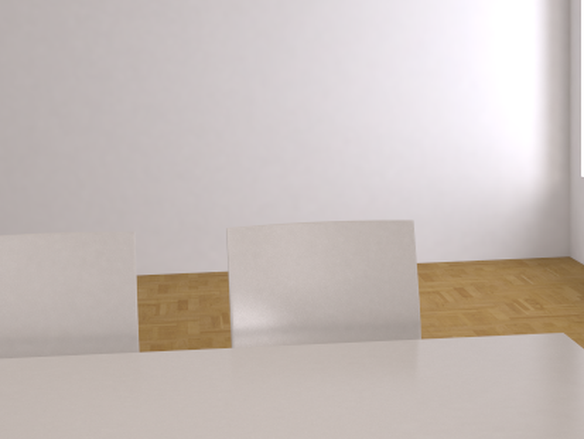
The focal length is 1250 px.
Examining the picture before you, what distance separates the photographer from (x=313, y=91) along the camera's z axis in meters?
7.50

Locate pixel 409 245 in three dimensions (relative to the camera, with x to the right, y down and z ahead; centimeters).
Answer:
(29, 7, 316)

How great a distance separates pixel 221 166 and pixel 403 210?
1140mm

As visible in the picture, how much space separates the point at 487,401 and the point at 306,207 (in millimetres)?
5302

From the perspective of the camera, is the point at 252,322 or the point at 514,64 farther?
the point at 514,64

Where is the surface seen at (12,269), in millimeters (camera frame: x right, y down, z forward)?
(-699, 125, 3109)

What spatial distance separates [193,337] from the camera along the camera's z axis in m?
5.94

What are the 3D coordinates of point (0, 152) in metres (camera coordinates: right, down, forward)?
(-1.73, -0.40, 7.39)

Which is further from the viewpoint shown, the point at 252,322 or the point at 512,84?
the point at 512,84

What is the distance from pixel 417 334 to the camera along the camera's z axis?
313 centimetres

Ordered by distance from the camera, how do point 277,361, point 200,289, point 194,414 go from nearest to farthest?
point 194,414 → point 277,361 → point 200,289

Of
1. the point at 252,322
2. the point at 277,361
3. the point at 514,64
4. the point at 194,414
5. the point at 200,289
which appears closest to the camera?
the point at 194,414

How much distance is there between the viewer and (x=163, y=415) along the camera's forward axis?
227cm

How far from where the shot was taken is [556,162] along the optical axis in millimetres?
7674

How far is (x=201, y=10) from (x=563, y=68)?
220 centimetres

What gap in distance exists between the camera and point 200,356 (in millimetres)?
2696

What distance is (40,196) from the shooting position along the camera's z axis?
24.4ft

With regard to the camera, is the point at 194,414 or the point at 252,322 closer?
the point at 194,414

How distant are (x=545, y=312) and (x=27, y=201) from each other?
123 inches

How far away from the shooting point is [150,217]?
752 centimetres

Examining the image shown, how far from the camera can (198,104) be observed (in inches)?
293

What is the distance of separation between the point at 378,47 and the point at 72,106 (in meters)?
1.85

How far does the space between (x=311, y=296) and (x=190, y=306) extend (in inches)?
140
